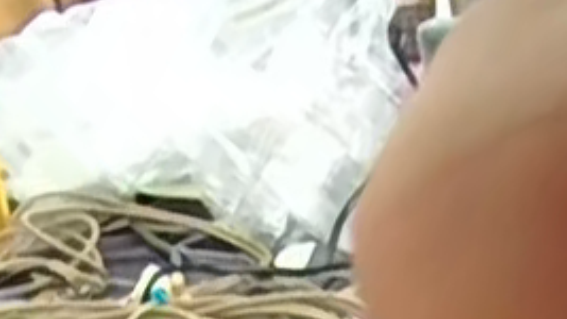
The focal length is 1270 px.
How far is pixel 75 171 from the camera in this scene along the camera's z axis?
101.8cm

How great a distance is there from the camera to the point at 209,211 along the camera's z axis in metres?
0.890

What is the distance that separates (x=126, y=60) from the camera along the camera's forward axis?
3.371 feet

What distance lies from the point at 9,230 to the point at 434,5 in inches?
16.51

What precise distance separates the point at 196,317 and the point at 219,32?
369mm

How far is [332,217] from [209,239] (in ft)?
0.403

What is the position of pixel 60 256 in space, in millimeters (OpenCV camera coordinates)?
(-147, 64, 847)

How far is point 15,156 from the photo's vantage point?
3.350 ft

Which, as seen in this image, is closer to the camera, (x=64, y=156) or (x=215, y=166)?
(x=215, y=166)

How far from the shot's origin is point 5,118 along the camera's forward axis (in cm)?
102.0

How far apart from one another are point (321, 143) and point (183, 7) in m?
0.232

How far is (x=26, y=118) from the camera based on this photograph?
3.349ft

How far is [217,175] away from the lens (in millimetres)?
885

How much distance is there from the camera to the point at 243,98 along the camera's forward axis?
1.017 metres

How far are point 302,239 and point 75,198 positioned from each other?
199mm

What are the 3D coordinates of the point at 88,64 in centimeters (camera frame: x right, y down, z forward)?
(-15.5, -7.5, 102.7)

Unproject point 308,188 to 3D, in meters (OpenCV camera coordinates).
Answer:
(0.017, 0.019, 0.832)

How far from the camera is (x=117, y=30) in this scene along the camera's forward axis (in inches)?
40.30

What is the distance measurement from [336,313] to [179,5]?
413 millimetres

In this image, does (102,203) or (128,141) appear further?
(128,141)

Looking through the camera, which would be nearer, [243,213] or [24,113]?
[243,213]
